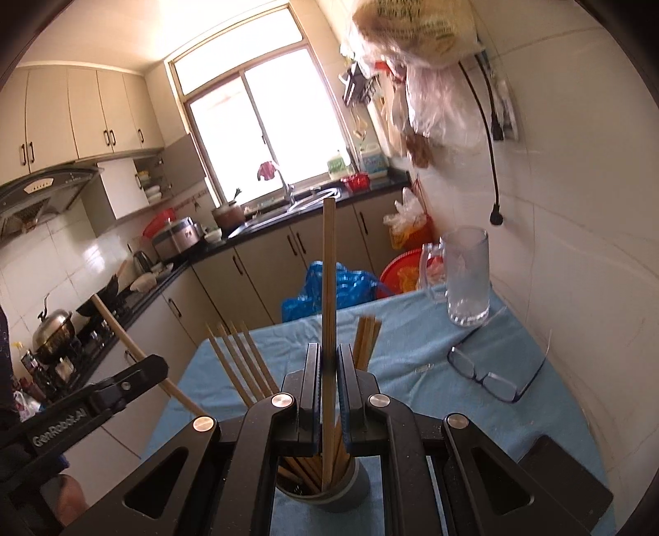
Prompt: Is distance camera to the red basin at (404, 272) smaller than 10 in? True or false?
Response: false

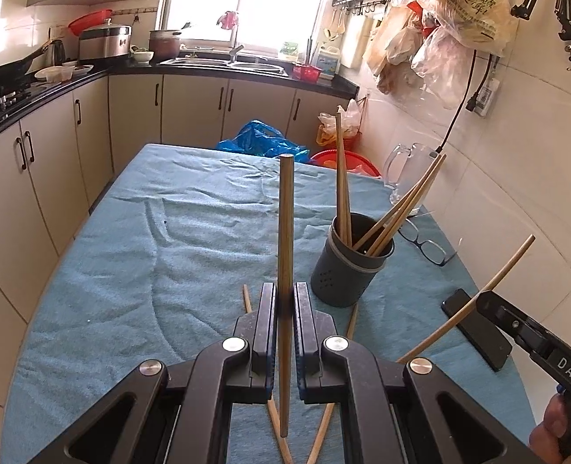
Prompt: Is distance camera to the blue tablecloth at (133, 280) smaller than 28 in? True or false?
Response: true

